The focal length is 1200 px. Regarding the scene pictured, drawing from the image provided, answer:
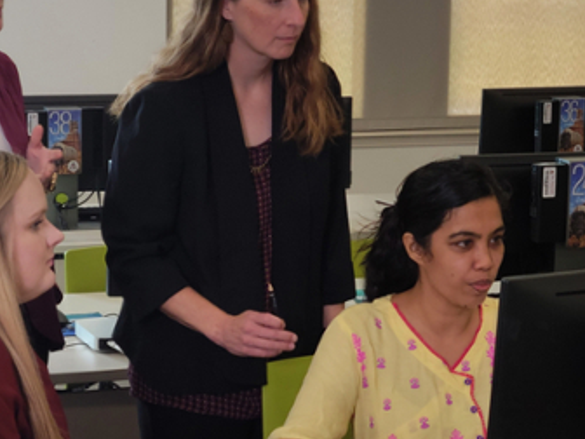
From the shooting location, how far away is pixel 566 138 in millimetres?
4321

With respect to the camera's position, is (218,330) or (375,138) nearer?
(218,330)

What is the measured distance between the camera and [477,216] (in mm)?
2018

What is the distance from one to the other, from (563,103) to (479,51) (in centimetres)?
189

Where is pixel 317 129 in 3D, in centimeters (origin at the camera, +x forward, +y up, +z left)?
(206, 15, -4)

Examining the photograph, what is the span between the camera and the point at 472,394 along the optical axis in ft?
6.44

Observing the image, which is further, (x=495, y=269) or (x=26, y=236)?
(x=495, y=269)

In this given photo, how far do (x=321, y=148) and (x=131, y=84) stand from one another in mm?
348

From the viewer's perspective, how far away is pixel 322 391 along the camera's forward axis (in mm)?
1906

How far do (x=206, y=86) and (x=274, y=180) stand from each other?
7.8 inches

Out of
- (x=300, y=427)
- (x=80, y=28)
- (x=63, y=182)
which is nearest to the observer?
(x=300, y=427)

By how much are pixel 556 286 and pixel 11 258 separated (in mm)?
690

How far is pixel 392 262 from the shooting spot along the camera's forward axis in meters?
2.11

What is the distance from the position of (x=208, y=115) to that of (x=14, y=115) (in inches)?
19.8

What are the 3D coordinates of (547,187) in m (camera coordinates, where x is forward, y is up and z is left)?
(3.09, 0.08, -0.63)

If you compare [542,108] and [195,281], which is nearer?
[195,281]

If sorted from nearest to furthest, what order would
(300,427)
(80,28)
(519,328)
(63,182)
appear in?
(519,328) → (300,427) → (63,182) → (80,28)

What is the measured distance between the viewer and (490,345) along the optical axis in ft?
6.58

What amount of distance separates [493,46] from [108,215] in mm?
4441

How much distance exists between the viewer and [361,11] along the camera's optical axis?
588 cm

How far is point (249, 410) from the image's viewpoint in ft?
6.77

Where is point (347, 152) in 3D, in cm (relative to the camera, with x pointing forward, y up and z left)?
(218, 12, -10)

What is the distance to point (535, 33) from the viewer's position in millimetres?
6270
